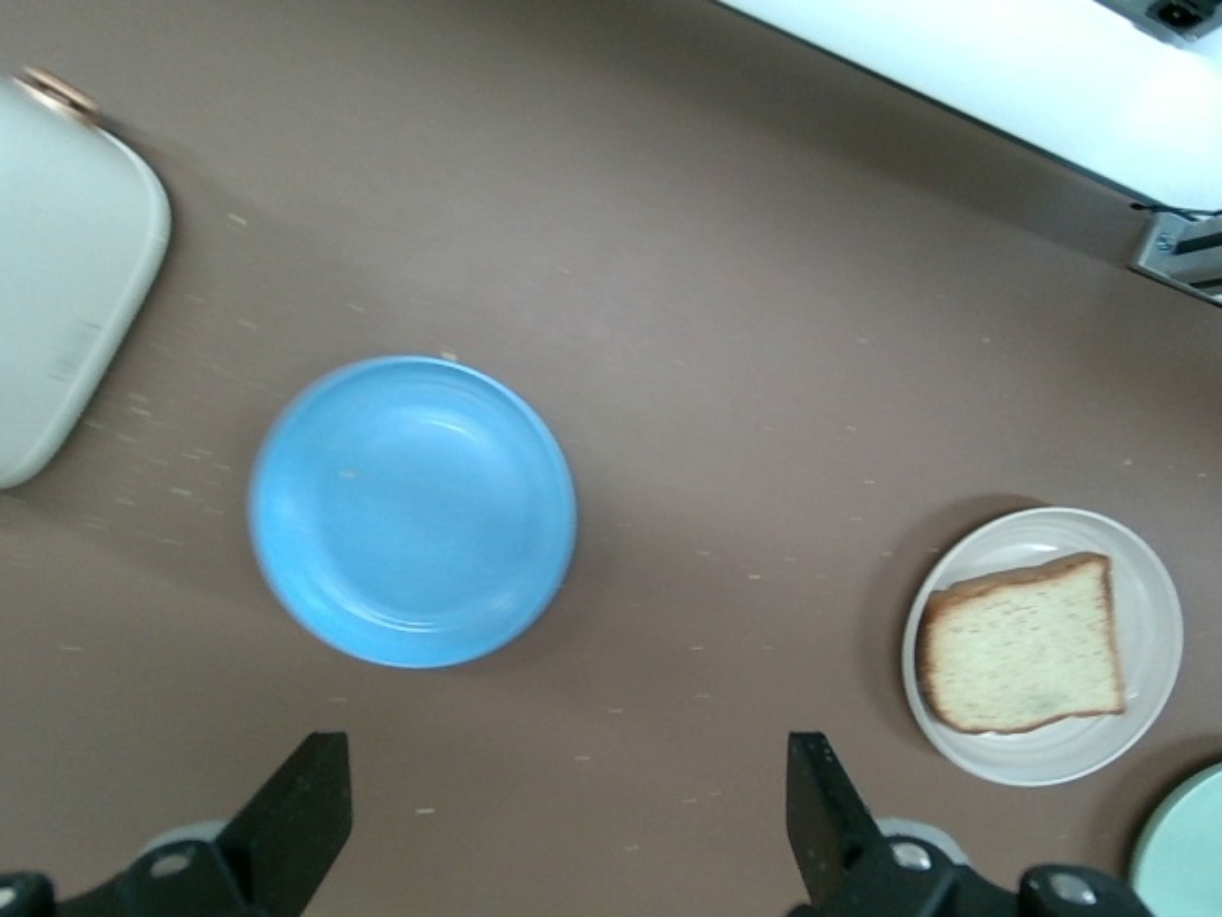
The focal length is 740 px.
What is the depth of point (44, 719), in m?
0.486
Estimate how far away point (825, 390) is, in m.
0.499
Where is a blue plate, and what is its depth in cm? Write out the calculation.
Location: (413, 507)
Edges: (251, 511), (575, 511)
Size in the image = 575 - 251 = 324 px
Actual size: about 20.2 cm
Distance from the camera = focal length * actual size / size in the image = 740 * 20.2 / 324 = 46.1 cm
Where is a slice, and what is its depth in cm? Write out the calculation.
Location: (1016, 644)
Edges: (917, 668), (1114, 630)
Size in the image = sqrt((1114 - 917)^2 + (668 - 630)^2) = 201 px
Actual size: about 14.3 cm
Distance from the camera = focal length * actual size / size in the image = 740 * 14.3 / 201 = 52.6 cm
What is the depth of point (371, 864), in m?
0.513
